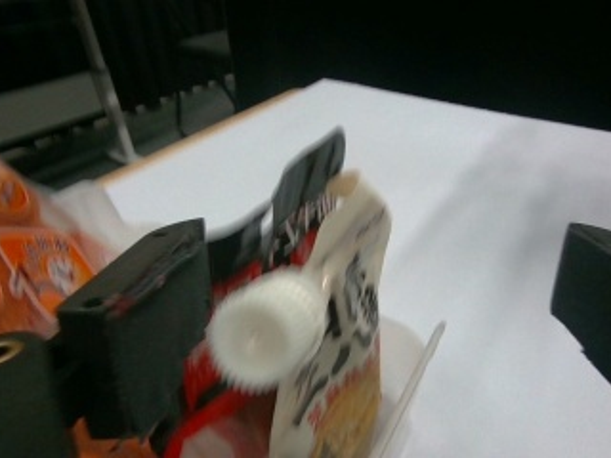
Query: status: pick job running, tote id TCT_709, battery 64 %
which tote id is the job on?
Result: The tote id is TCT_709.
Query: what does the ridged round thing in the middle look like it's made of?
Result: It looks like white plastic.
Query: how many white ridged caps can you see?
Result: Just one
Query: Farther one, the surface at column 520, row 65 or the white screw cap at column 264, row 331?
Result: surface at column 520, row 65
Query: Give me the depth of the surface at column 401, row 201. (in centimeters) No need to be exact.
Result: 41
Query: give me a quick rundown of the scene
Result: A few packaged items are bunched together at the left and center of a white tabletop, including an orange package, red and cream packaging and something with a white ridged cap. Dark gripper parts show at both side edges. The background is dark, with a metal leg and some furniture at the upper left.
